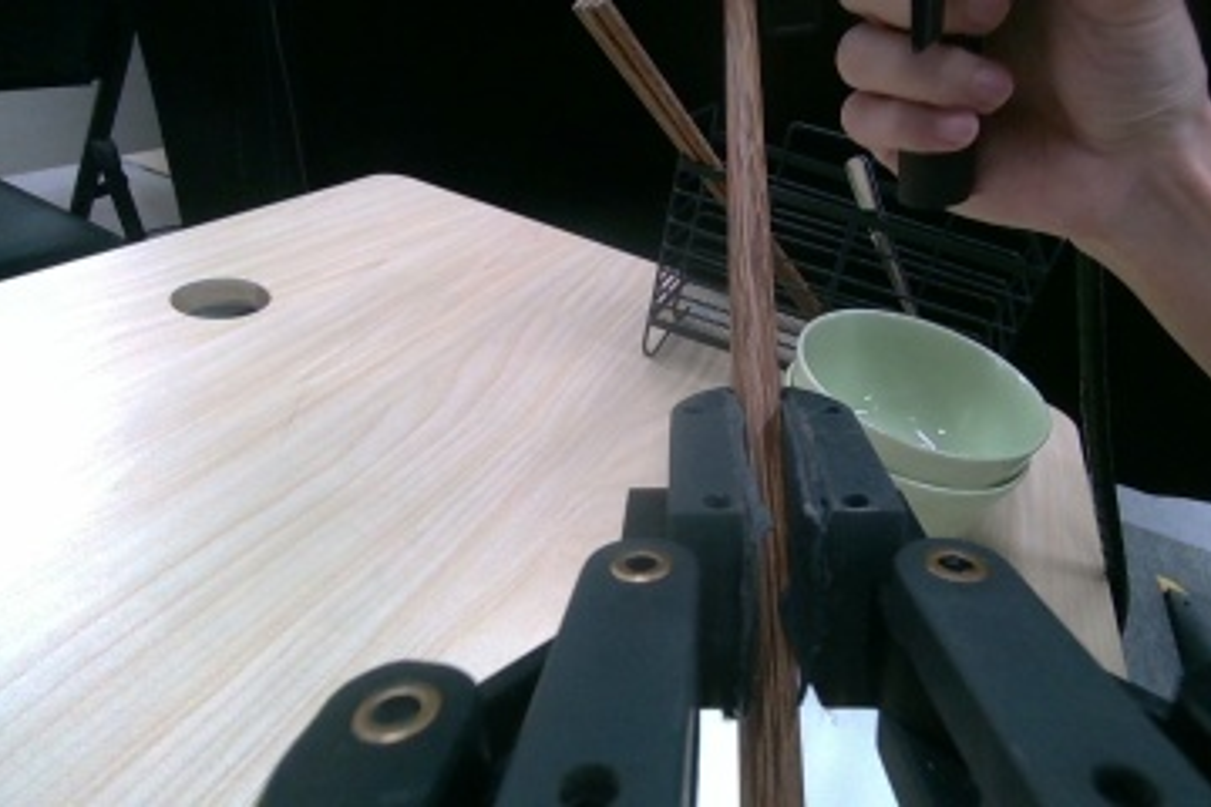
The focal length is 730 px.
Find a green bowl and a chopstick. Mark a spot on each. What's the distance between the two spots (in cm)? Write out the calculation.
Green bowl: at (950, 411), depth ~ 38.6 cm
Chopstick: at (647, 89), depth ~ 36.2 cm
Difference in the image plane ~ 22.6 cm
Depth difference = 38.6 - 36.2 = 2.4 cm
Straight-line distance = sqrt(difference in the image plane**2 + depth difference**2) = sqrt(22.6**2 + 2.4**2) = 22.7 cm
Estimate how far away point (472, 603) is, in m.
0.286
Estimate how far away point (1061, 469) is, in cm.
47.2
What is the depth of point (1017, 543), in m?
0.395
